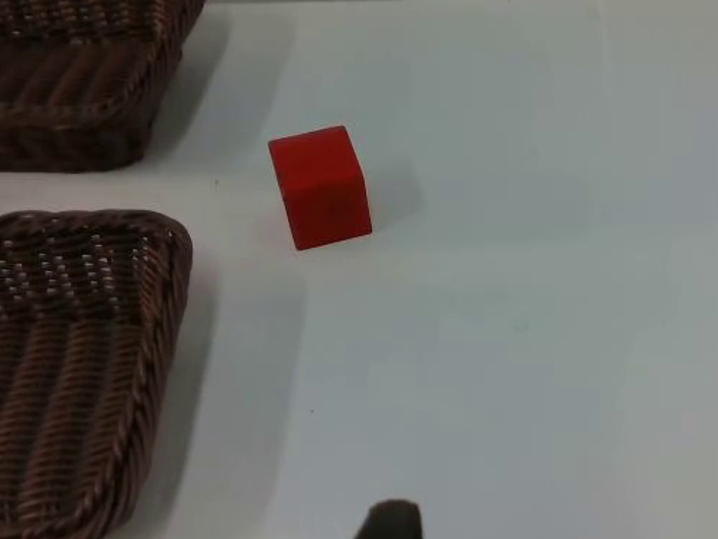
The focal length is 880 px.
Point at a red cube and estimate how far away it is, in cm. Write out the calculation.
Position in the image: (319, 171)
Edges: (308, 134), (335, 240)
Size in the image = √((335 − 308)² + (240 − 134)²) = 109 px
True size ≈ 6.6 cm
Depth = focal length × true size ÷ size in the image = 880 × 6.6 ÷ 109 = 53.3 cm
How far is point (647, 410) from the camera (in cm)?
45.8
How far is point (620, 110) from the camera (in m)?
0.618
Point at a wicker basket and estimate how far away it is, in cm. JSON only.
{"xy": [93, 283], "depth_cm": 48.9}
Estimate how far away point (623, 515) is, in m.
0.421
